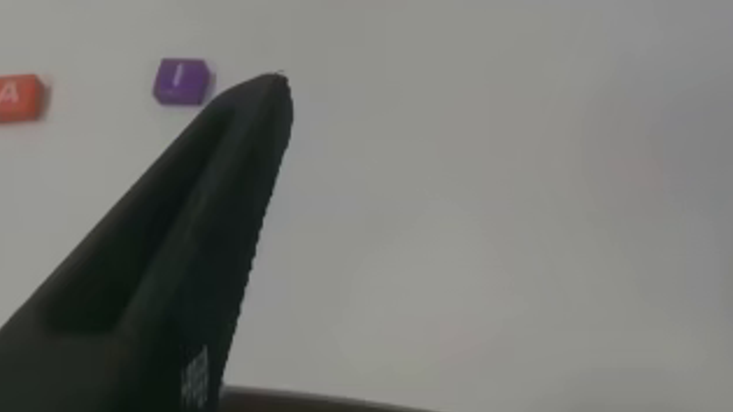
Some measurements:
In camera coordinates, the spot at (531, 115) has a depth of 517 mm.
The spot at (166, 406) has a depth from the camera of 86 mm.
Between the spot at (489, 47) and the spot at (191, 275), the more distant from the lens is the spot at (489, 47).
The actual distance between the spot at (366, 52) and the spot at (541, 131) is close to 142 mm.
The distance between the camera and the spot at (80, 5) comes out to 603 mm.
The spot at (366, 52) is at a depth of 556 mm.
